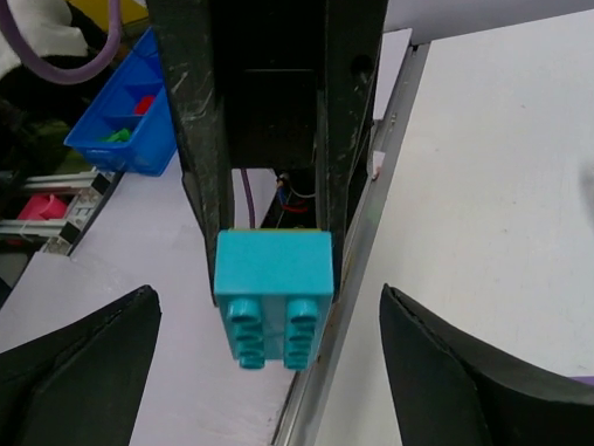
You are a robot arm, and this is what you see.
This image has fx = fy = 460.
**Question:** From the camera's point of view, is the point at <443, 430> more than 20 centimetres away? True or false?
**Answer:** False.

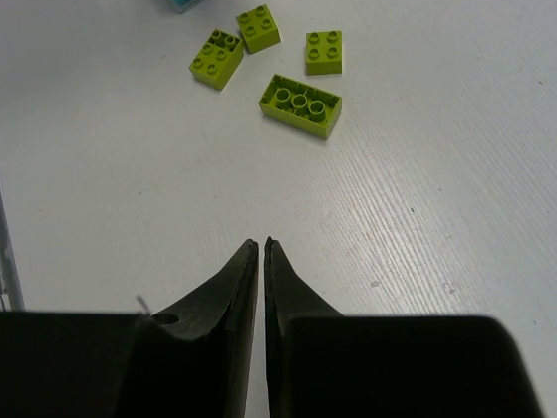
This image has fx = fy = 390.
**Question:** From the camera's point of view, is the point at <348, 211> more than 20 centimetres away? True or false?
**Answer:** True.

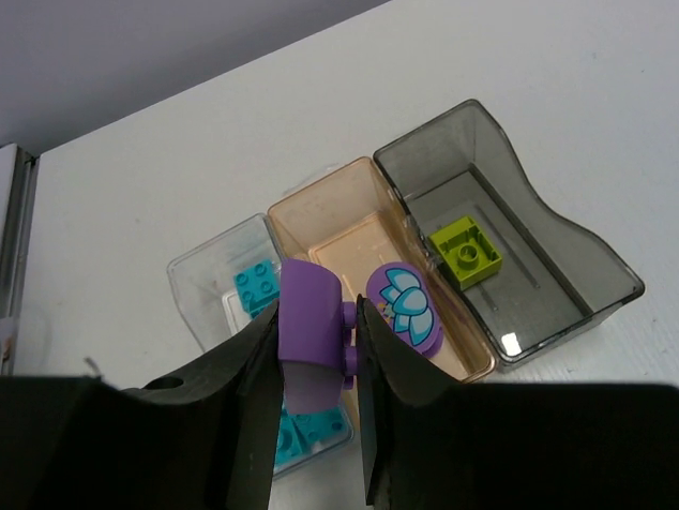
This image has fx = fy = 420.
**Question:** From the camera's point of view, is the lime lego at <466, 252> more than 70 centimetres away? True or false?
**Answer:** False.

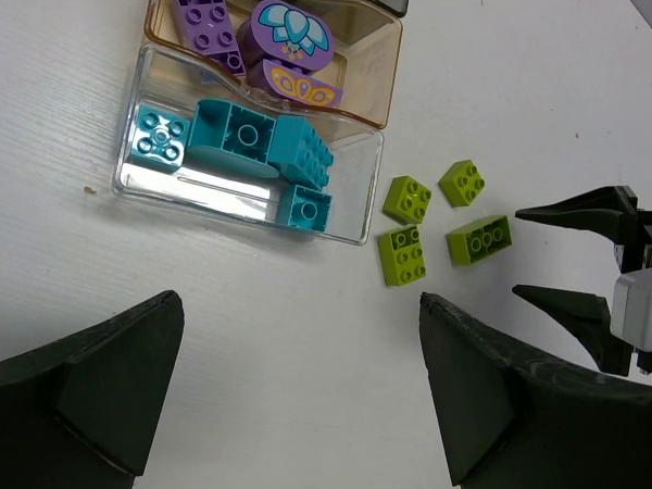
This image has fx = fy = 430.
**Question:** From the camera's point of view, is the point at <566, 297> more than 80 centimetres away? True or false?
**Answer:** False.

